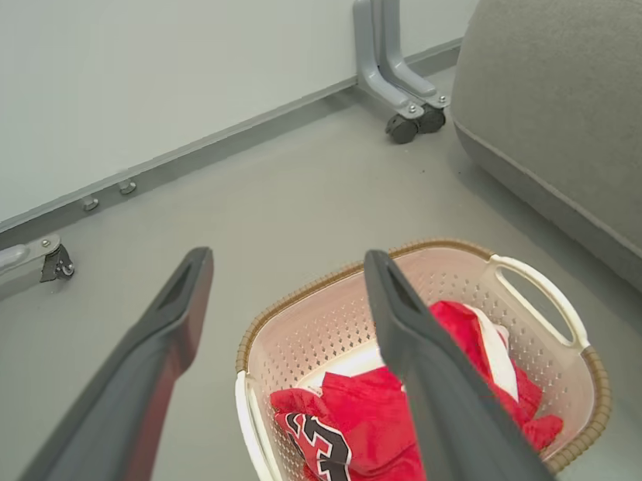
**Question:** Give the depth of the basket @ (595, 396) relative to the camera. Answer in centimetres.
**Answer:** 32.4 cm.

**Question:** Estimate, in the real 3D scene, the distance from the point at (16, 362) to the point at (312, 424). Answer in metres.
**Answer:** 0.544 m.

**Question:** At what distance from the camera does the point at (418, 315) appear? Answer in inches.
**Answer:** 3.3 in.

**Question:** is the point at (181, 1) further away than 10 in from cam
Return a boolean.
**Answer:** True

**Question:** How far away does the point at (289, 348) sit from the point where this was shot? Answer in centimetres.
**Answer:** 44.2 cm.

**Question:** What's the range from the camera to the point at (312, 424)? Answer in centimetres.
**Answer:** 33.5 cm.

